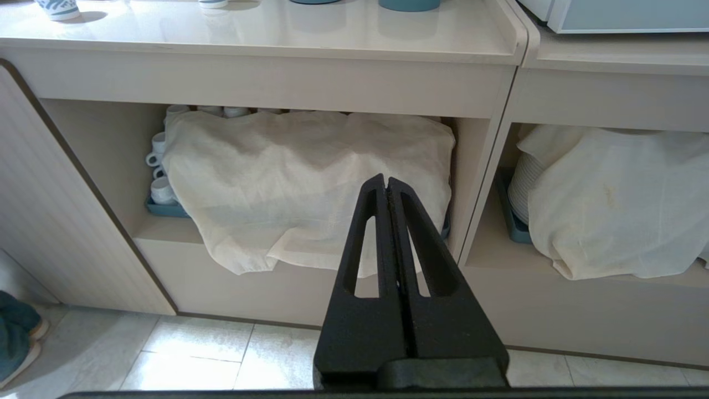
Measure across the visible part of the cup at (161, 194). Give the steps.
Actual size ≈ 7.2 cm
Edge pixels: (155, 180), (167, 205)
Apparent size = √((167 − 155)² + (205 − 180)²) = 28 px
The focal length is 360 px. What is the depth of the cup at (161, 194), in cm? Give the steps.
Depth = focal length × actual size / apparent size = 360 × 7.2 / 28 = 92.6 cm
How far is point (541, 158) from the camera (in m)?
0.790
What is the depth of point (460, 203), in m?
0.789
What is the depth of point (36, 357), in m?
1.097
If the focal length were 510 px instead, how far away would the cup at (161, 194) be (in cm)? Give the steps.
Depth = focal length × actual size / apparent size = 510 × 7.2 / 28 = 131.1 cm
